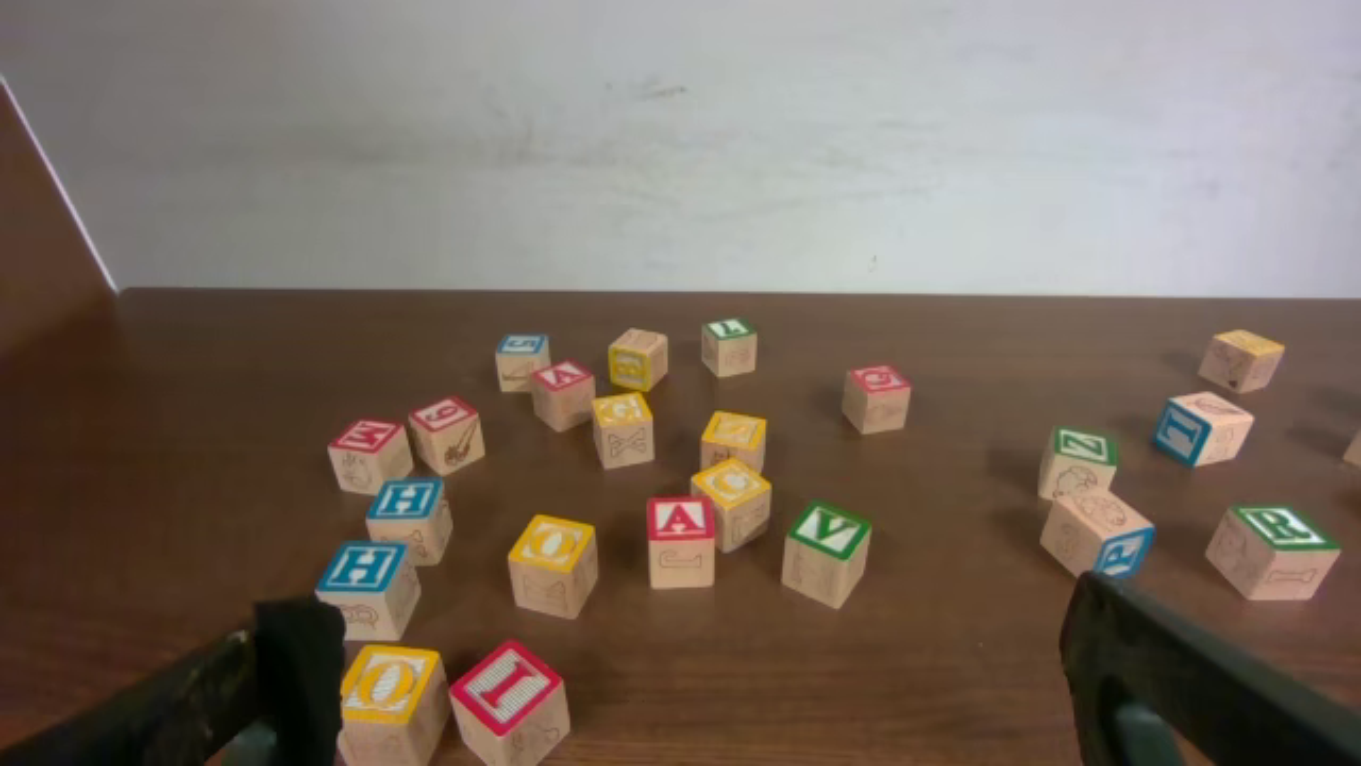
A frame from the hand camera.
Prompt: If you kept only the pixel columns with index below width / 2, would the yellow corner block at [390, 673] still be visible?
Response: yes

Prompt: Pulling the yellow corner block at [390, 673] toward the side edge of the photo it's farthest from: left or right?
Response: right

